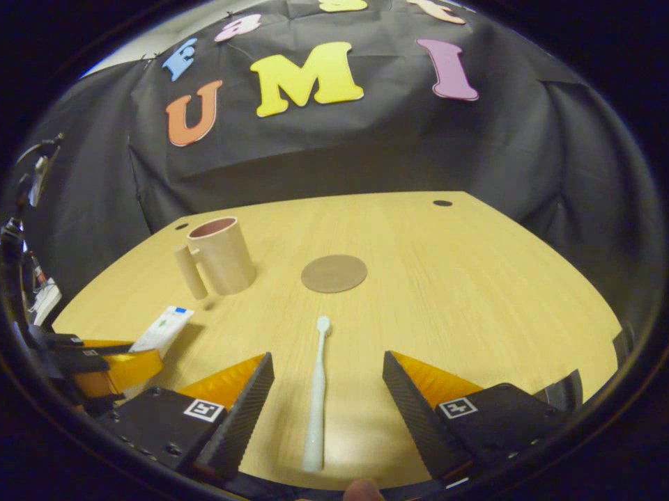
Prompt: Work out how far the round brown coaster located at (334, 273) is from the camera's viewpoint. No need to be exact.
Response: 29 centimetres

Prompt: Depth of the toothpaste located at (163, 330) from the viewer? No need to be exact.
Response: 16 centimetres

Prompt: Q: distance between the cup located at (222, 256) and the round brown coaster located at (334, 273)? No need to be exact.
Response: 14 centimetres

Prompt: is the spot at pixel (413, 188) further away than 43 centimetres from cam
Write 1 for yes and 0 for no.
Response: 1

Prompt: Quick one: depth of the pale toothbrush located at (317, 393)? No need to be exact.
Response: 13 centimetres

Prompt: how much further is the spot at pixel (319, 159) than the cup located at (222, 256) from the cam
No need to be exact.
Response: 40 centimetres

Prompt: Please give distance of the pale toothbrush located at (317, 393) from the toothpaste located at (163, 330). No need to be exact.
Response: 17 centimetres

